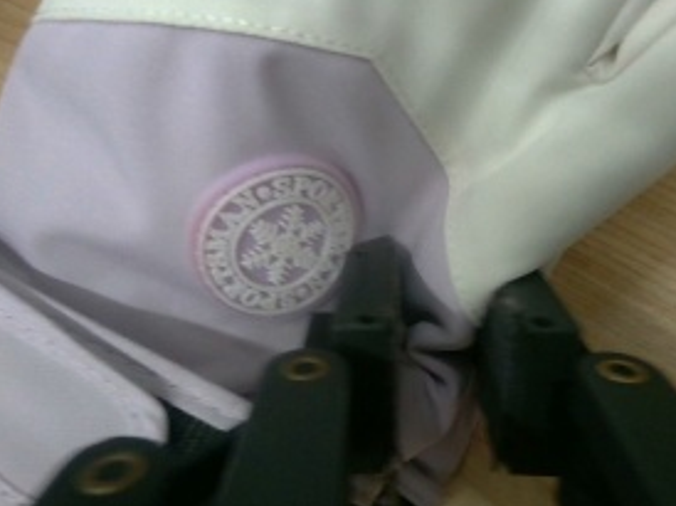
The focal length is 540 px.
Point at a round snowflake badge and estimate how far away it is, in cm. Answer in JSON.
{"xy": [280, 230], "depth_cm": 8.2}
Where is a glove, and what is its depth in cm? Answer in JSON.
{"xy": [230, 117], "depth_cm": 7.3}
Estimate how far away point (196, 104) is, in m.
0.07
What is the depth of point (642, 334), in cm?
10.7
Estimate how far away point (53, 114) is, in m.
0.07
